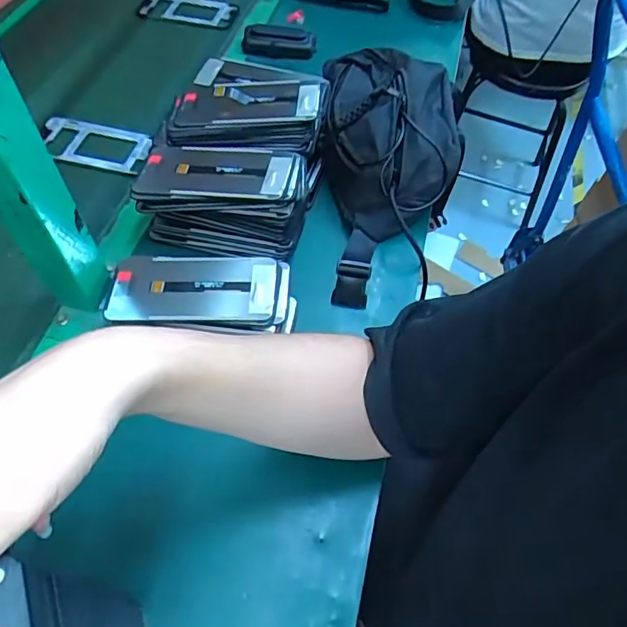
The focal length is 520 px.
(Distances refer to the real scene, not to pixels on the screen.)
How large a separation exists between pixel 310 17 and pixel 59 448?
83.8 cm

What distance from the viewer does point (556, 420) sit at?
267 mm

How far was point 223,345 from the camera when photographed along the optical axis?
297 millimetres

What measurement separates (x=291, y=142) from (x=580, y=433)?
1.424ft

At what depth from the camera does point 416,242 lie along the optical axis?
0.59 metres

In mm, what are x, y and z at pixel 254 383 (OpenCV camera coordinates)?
(-35, 41, 308)

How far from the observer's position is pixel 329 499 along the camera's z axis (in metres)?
0.44

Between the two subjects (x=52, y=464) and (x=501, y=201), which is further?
(x=501, y=201)

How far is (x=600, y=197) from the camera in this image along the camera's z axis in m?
1.04

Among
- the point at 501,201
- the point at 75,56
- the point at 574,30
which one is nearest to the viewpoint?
the point at 75,56

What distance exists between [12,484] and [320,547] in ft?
0.88

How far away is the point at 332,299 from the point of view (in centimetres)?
54.9

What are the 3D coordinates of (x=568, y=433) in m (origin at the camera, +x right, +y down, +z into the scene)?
(0.127, 0.060, 0.259)

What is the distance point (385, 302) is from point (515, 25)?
100.9cm

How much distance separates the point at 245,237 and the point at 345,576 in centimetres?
34.1

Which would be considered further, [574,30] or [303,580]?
[574,30]

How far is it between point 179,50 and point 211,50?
0.205 feet

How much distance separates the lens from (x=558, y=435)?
26.4 cm

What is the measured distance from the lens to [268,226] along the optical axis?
54.2 centimetres

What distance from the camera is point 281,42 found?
0.79 metres

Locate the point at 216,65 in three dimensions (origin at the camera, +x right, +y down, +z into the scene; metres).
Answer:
(-0.125, -0.320, 0.675)

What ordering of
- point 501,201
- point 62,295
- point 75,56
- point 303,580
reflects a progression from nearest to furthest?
point 303,580 < point 62,295 < point 75,56 < point 501,201

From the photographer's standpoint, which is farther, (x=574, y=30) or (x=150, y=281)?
(x=574, y=30)
